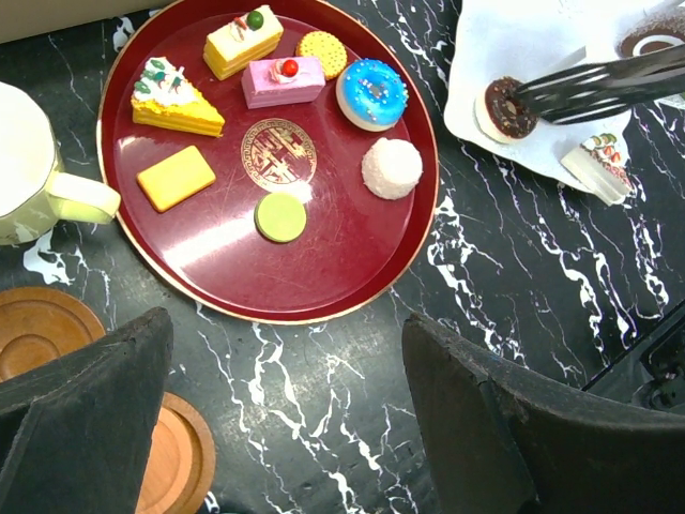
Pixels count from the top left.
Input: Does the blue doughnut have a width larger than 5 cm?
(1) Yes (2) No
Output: (1)
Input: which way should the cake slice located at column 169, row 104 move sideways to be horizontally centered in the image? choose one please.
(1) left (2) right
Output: (2)
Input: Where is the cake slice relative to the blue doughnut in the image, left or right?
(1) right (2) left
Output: (2)
